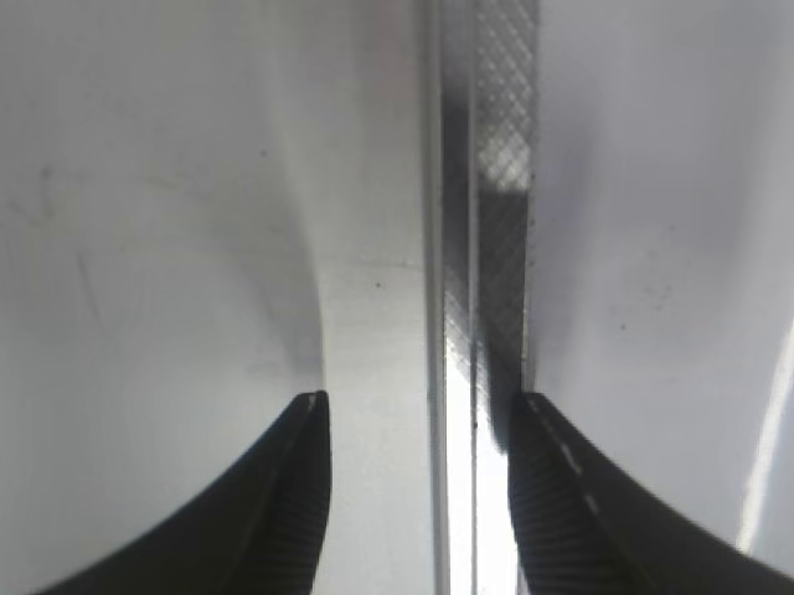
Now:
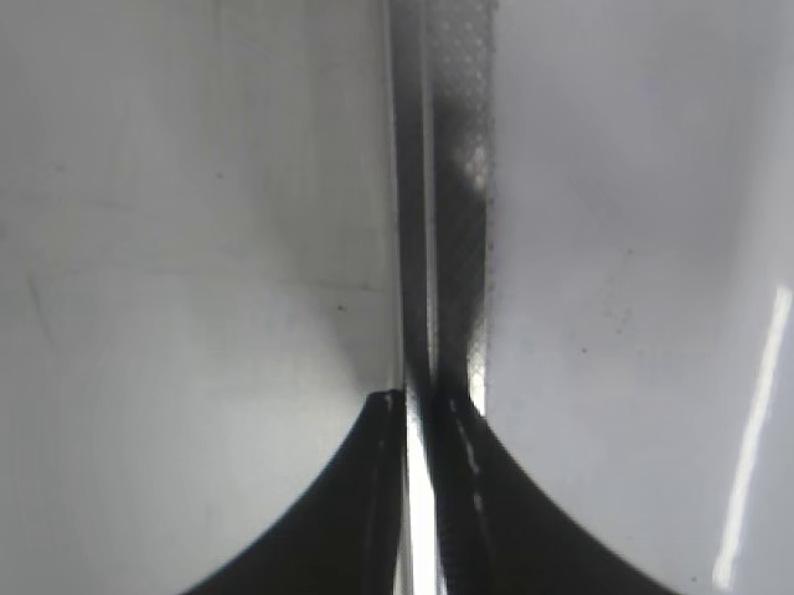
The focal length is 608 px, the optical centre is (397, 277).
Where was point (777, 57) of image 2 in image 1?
[791, 41]
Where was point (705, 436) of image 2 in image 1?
[717, 419]
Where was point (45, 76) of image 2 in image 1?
[70, 62]
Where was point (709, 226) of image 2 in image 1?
[722, 209]
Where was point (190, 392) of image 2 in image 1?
[210, 374]
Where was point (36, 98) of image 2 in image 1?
[61, 85]
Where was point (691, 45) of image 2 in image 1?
[706, 28]
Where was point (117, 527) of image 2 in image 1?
[138, 507]
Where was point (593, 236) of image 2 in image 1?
[608, 219]
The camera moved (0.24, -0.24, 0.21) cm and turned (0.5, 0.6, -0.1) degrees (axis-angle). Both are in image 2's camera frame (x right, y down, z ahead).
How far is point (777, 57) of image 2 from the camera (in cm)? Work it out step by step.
Same point in image 1: (791, 41)
Lens distortion: small
With the camera's turn undone = (791, 41) rotated by (-0.5, -0.6, 0.1) degrees = (781, 49)
Disparity in y = 49 - 57 = -8 px, too small to triangulate
Depth: about 12.1 cm
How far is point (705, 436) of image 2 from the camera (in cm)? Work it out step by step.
Same point in image 1: (717, 419)
Lens distortion: small
With the camera's turn undone = (717, 419) rotated by (-0.5, -0.6, 0.1) degrees = (709, 424)
Disparity in y = 424 - 436 = -12 px
Pixels from centre = 424 - 277 = 147 px
Depth = (focal length * move down - pixels from centre * move ahead) / disparity = (608 * (-0.24) - 147 * 0.21) / (-12) = (-145.92 - 30.87) / (-12) = -176.79 / (-12) = 14.7 cm
